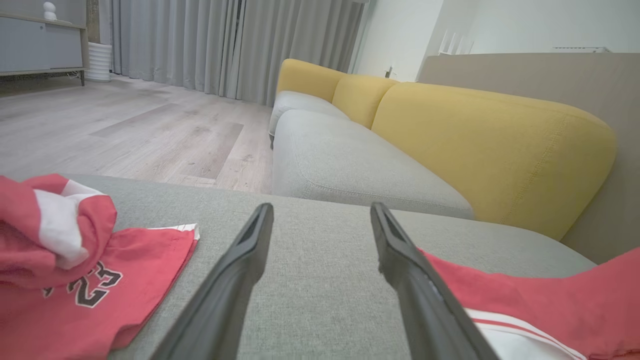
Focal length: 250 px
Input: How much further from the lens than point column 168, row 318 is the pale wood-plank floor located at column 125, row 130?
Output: My estimate is 1254 mm.
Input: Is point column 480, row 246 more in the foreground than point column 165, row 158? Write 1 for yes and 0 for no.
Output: 1
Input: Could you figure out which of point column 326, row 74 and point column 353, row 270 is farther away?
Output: Point column 326, row 74.
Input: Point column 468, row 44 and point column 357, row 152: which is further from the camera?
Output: Point column 468, row 44, by depth.
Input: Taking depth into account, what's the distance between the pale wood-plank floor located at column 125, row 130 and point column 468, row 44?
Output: Around 2302 mm.
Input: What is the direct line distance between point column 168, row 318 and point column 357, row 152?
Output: Around 695 mm, point to point.
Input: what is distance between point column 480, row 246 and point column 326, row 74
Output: 2548 mm
